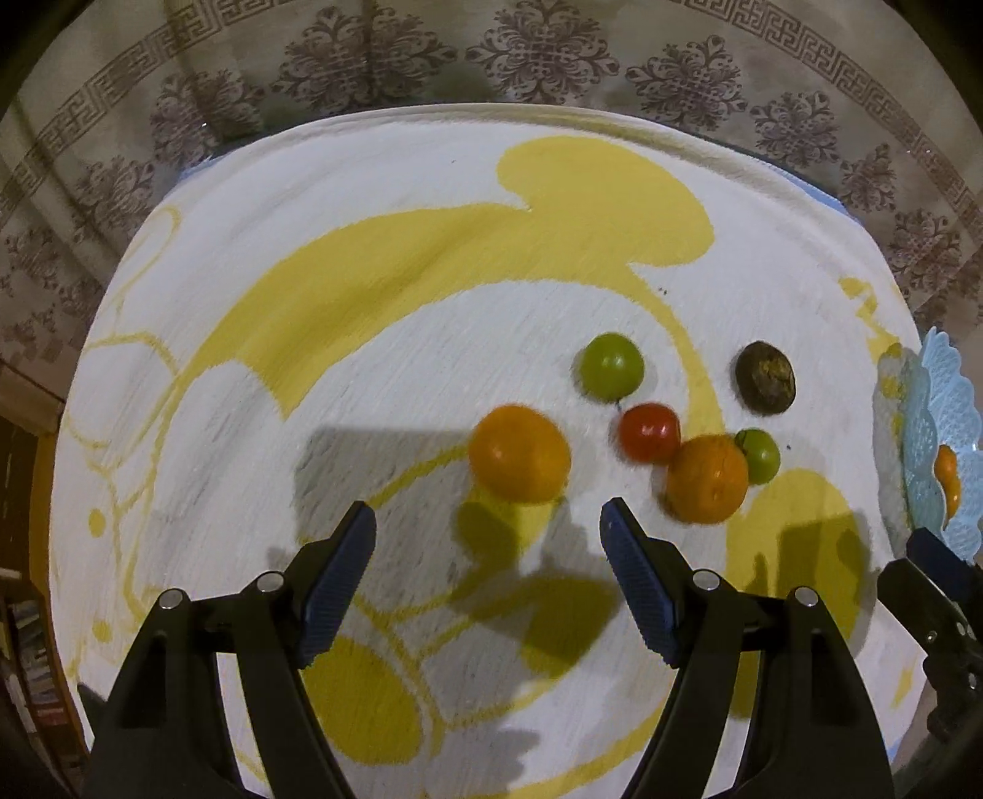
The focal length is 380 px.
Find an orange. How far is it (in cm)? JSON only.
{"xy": [520, 452], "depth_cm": 13.6}
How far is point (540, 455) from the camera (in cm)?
13.7
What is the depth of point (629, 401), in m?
0.17
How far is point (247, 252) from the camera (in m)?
0.18
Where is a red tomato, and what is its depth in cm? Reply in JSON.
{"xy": [649, 431], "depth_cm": 14.6}
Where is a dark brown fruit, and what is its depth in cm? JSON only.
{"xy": [765, 377], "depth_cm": 15.6}
